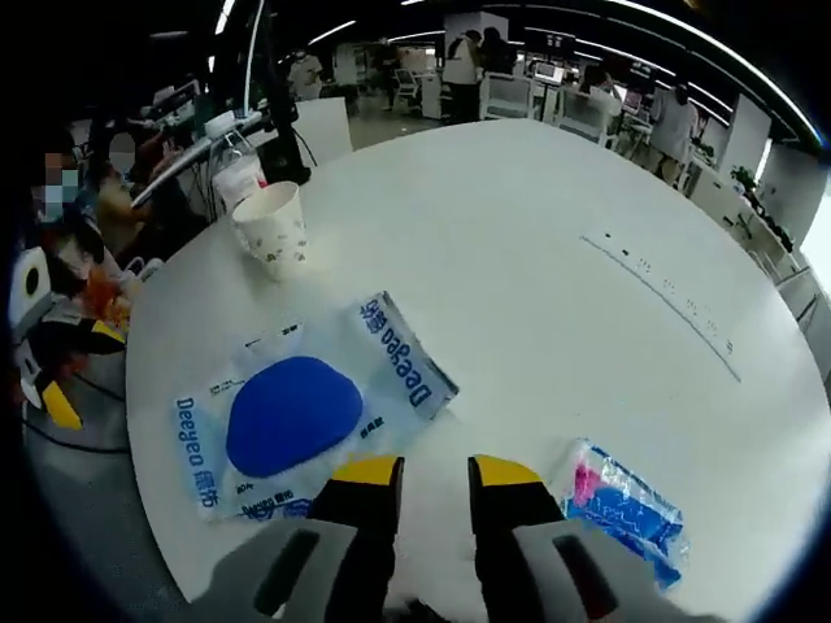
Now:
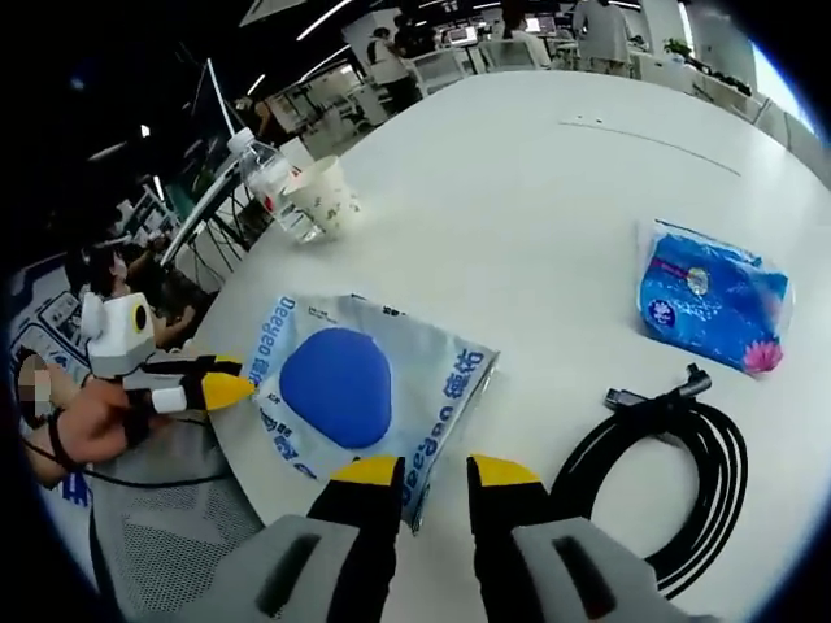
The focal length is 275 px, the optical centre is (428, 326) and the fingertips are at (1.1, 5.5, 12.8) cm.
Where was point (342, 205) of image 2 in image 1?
[284, 252]
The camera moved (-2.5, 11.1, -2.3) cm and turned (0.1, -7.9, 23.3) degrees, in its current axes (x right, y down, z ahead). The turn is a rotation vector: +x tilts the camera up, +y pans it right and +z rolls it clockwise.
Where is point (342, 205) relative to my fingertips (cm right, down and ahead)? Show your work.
Same point in image 1: (284, 252)
Lens distortion: too large to triangulate
Estimated depth ≈ 25.9 cm
Right of the camera ≈ -9.1 cm
Down from the camera ≈ -12.7 cm
Offset = (right, down, depth) - fingertips = (-9.1, -12.7, 25.9) - (1.1, 5.5, 12.8) = (-10.2, -18.2, 13.1) cm
Between the fingers? no
